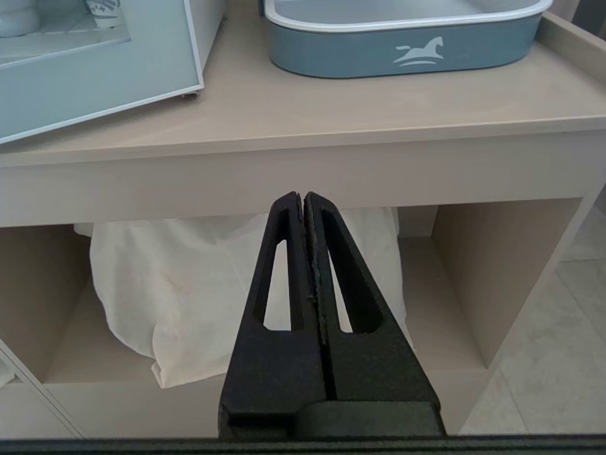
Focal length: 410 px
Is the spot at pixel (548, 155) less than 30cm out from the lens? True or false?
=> False
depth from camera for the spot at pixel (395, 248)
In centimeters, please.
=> Roughly 70.9cm.
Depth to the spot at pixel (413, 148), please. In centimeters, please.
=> Close to 42.0cm.
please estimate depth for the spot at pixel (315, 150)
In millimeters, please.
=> Approximately 412mm.
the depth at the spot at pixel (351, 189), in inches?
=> Looks like 17.8in.
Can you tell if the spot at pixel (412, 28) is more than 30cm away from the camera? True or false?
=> True
